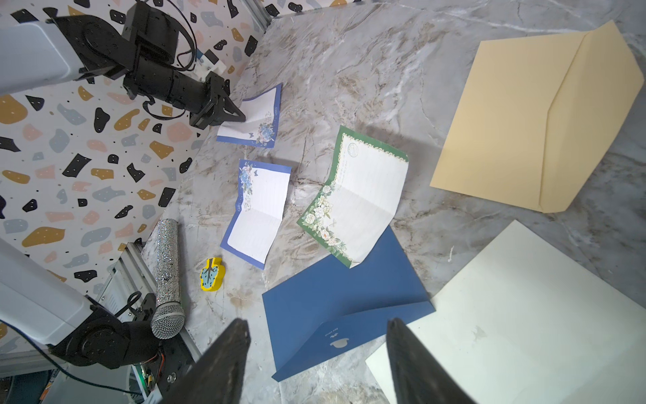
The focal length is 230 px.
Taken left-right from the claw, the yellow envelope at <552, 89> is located 26.9 cm right.
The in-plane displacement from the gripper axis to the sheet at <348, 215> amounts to 4.2 cm right and 8.0 cm down.
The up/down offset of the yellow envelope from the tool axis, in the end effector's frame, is 7.9 cm up.
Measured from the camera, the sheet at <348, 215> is 33.5 cm away.
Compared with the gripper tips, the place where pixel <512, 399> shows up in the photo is lower.
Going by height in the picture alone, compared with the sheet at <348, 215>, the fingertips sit lower.
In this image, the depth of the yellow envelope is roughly 26.1 cm.
